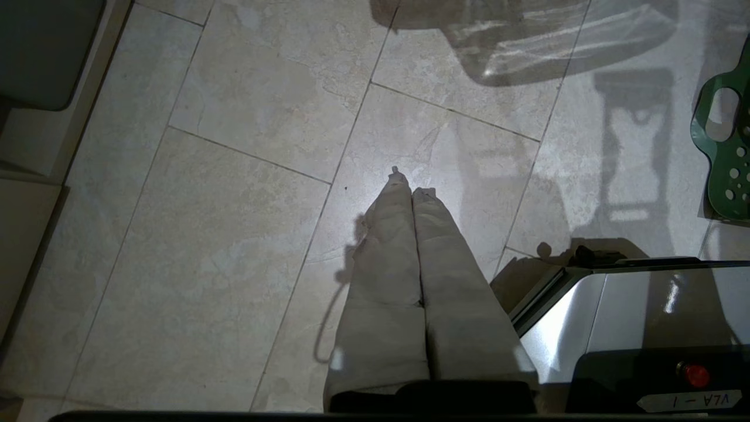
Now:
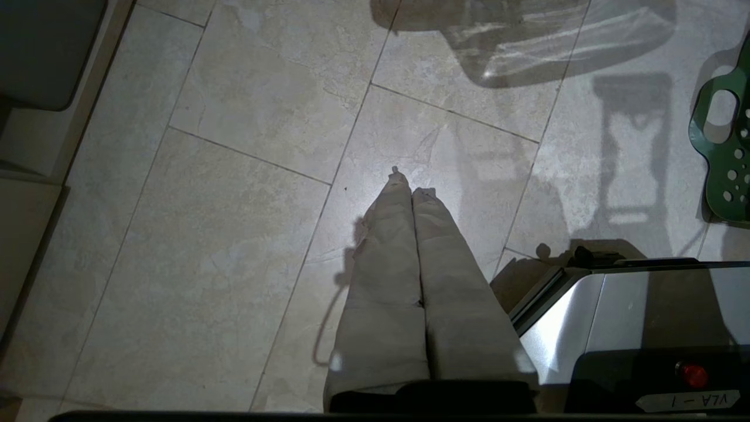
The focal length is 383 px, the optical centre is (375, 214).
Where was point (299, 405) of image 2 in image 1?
[299, 404]
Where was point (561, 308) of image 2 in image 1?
[562, 307]
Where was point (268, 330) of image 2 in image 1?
[269, 329]
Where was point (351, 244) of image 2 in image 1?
[352, 242]
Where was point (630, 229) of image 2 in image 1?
[631, 228]
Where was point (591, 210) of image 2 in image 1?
[592, 208]
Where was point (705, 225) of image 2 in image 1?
[707, 223]
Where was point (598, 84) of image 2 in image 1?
[599, 81]
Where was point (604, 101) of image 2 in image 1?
[605, 99]
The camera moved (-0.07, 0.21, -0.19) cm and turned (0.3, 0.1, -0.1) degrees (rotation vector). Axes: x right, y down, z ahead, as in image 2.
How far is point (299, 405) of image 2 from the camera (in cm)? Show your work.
In image 1: (299, 404)
Lens distortion: small
Without the rotation = (299, 404) rotated by (-0.3, -0.1, 0.1) degrees = (298, 406)
Parallax in x = 298 - 299 = -1 px, too small to triangulate
Depth ~ 70.8 cm
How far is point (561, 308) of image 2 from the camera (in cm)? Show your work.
In image 1: (562, 307)
Lens distortion: small
Without the rotation = (562, 307) rotated by (-0.3, -0.1, 0.1) degrees = (561, 309)
Parallax in y = 309 - 308 = 1 px, too small to triangulate
Depth ~ 44.7 cm
